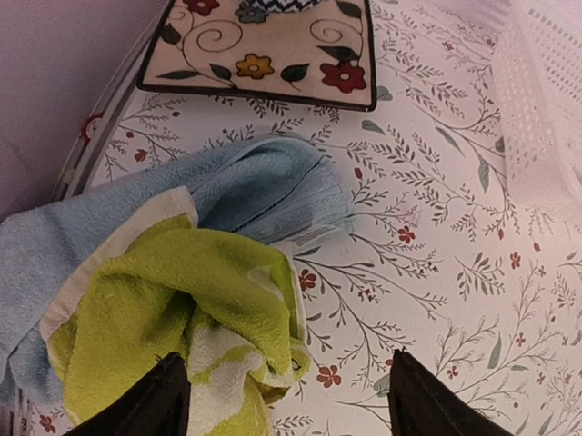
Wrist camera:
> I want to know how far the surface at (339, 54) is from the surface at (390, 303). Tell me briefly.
~22.6 cm
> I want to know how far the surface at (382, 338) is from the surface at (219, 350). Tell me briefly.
~13.6 cm
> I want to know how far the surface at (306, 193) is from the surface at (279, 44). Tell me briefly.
~15.8 cm
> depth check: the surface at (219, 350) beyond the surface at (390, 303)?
No.
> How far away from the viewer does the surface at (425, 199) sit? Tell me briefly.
About 24.9 cm from the camera.
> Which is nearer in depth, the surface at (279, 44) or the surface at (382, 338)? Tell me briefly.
That's the surface at (382, 338).
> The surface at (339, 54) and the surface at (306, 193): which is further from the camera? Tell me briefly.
The surface at (339, 54) is further away.
